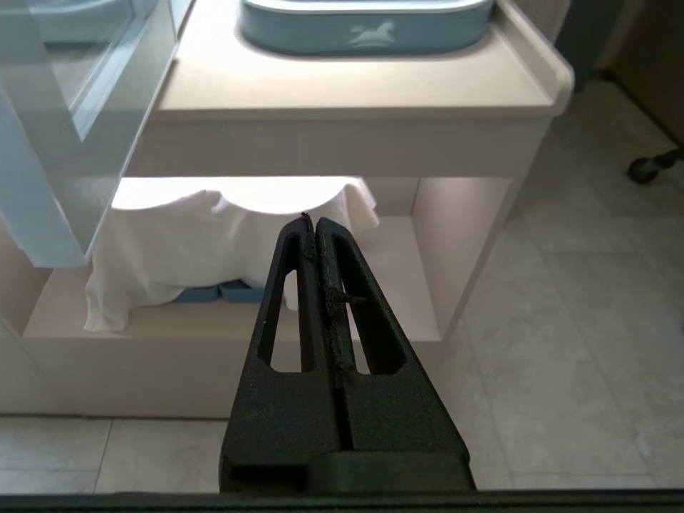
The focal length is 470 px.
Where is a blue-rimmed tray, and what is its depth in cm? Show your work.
Pixel: (363, 25)
Endpoints: (238, 28), (487, 28)
Apparent size = 487 - 238 = 249 px
Real size ≈ 32.3 cm
Distance = focal length · real size / apparent size = 470 · 32.3 / 249 = 61.0 cm
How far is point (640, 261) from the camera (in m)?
1.491
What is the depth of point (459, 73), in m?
0.549
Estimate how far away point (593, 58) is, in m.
2.152
